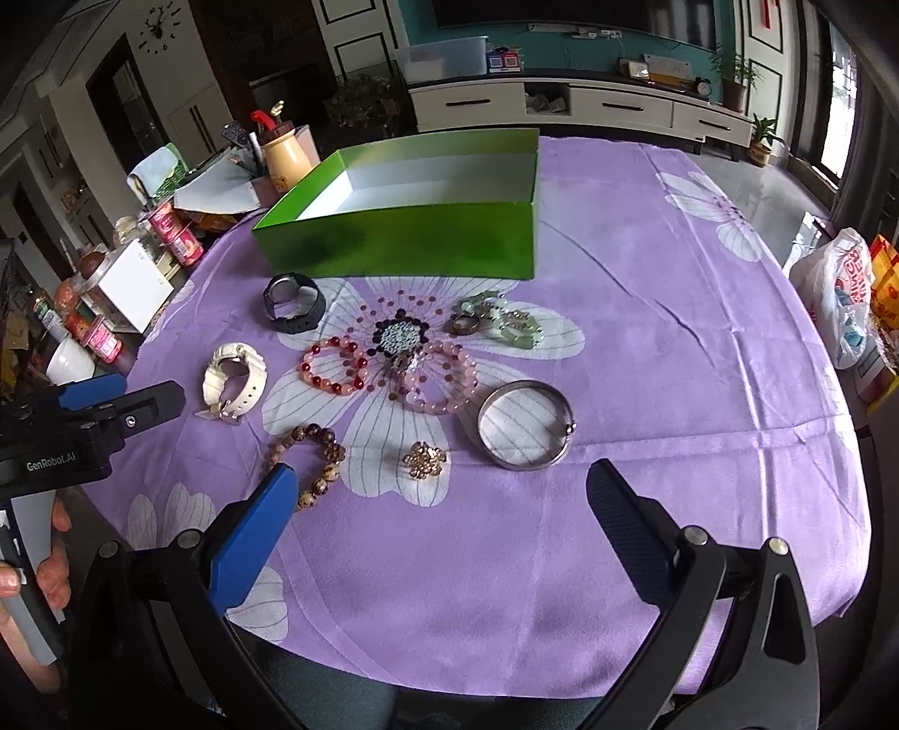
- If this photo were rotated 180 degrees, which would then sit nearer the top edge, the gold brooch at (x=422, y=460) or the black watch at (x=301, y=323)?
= the gold brooch
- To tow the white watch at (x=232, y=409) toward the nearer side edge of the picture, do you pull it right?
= no
